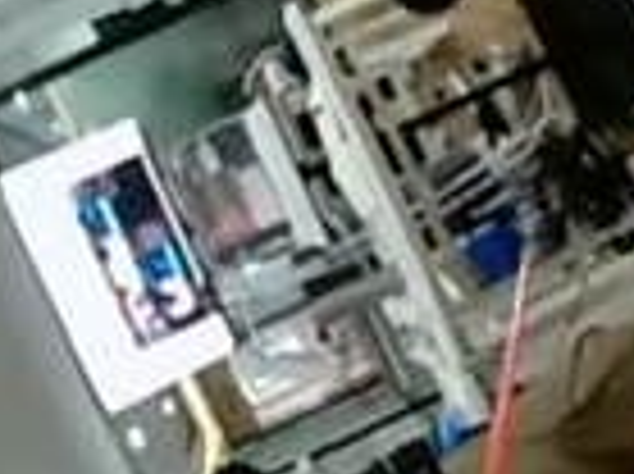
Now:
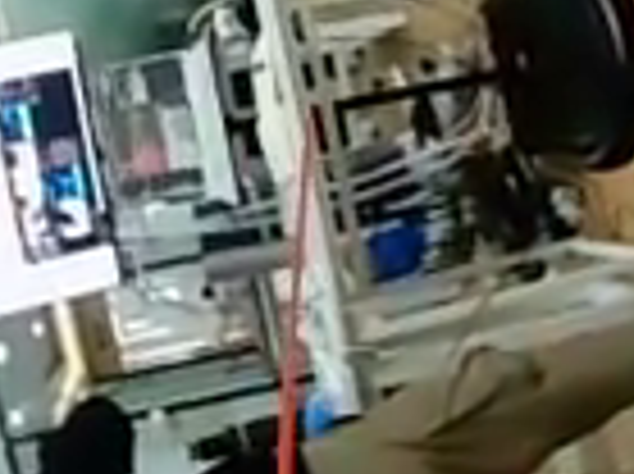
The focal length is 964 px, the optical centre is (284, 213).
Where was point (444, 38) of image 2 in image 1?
[490, 38]
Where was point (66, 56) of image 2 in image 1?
[133, 143]
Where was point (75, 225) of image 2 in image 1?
[179, 303]
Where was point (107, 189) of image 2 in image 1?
[202, 261]
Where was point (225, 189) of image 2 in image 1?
[314, 234]
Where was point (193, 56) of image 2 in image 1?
[254, 115]
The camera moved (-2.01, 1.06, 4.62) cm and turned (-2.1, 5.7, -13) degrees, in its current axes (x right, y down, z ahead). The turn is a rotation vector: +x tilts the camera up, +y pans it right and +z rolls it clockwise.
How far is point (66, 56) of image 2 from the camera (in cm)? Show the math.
Same point in image 1: (133, 143)
Lens distortion: small
Without the rotation = (133, 143) rotated by (2.1, -5.7, 13) degrees = (57, 62)
Shift in x = 57 − 66 = -9 px, too small to triangulate
Depth by eye ≈ 212.8 cm
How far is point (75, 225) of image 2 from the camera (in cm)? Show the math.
Same point in image 1: (179, 303)
Lens distortion: small
Without the rotation = (179, 303) rotated by (2.1, -5.7, 13) degrees = (68, 232)
Shift in x = 68 − 75 = -7 px, too small to triangulate
Depth by eye ≈ 217.1 cm
